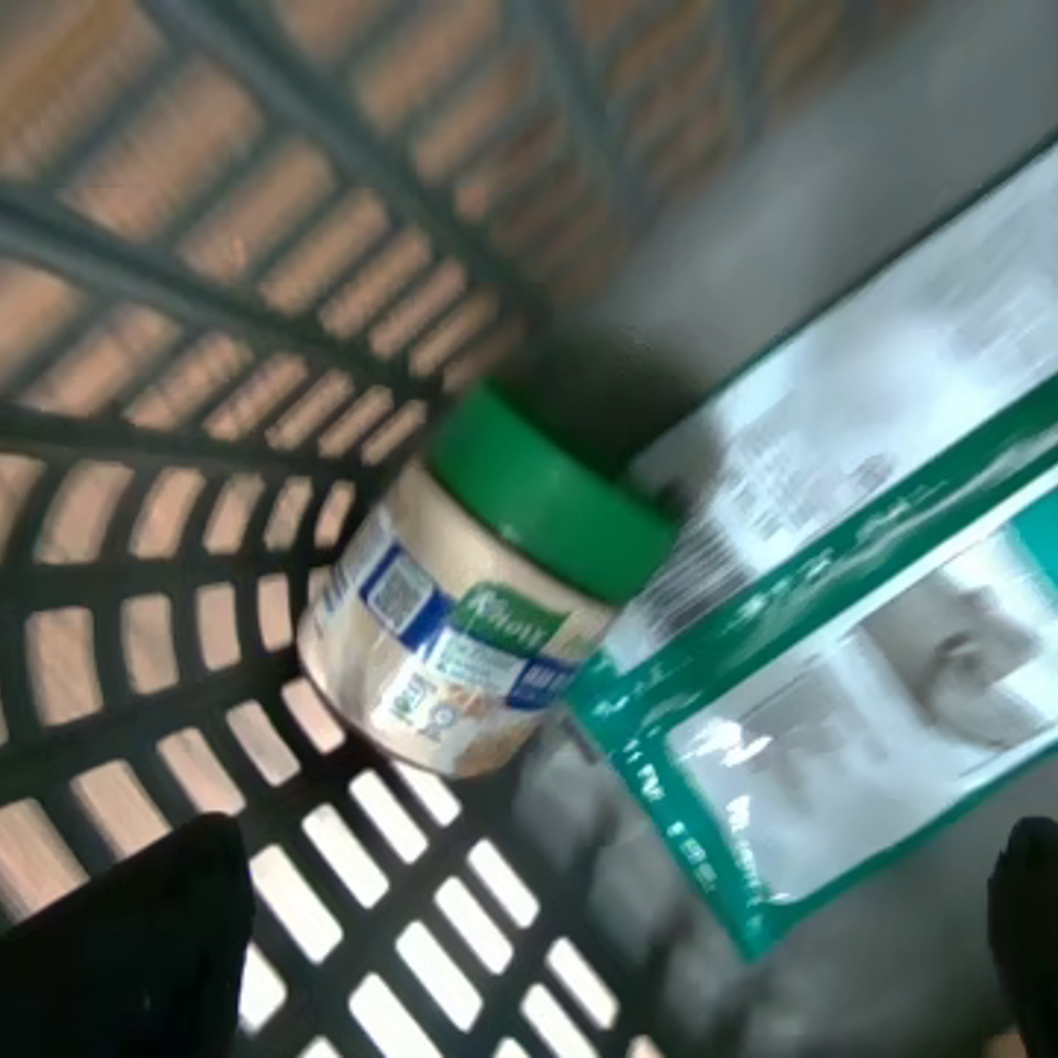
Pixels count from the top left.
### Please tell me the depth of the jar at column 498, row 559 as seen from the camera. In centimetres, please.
21.4 cm

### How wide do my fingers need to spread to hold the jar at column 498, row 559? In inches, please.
3.2 in

